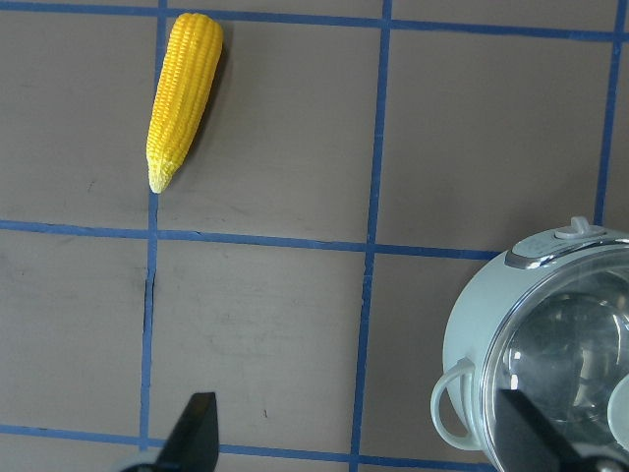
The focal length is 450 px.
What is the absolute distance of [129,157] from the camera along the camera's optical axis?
0.50 m

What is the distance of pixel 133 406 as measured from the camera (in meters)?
0.51

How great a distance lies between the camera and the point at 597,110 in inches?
18.78

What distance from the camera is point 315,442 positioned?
1.669ft

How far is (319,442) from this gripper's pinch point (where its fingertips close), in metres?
0.39

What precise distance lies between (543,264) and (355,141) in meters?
0.22

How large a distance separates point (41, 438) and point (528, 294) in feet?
1.78

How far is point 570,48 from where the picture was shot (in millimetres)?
474

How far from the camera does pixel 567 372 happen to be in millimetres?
417

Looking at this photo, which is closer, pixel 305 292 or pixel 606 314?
pixel 606 314

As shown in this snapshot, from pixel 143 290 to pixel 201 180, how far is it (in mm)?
139

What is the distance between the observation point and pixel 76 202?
501 mm

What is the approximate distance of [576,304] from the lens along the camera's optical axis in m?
0.41

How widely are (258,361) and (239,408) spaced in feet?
0.19

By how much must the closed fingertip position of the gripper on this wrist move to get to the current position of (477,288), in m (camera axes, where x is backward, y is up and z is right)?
(-0.269, 0.008, 0.138)

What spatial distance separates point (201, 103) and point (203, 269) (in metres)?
0.18

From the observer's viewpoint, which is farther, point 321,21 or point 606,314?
point 321,21

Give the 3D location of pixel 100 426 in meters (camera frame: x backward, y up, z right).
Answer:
(-0.516, -0.218, -0.248)

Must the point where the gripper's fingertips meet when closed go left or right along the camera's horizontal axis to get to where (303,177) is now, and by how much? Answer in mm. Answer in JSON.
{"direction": "left", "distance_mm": 29}

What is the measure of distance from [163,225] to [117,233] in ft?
0.17

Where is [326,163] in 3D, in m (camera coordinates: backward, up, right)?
(-0.490, 0.077, 0.009)

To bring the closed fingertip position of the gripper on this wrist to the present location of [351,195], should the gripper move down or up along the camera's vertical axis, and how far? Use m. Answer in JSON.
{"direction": "up", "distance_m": 0.102}

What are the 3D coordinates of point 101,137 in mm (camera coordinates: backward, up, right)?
(-496, 107, -237)

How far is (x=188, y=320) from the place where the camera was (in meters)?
0.51

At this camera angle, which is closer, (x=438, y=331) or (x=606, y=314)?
(x=606, y=314)
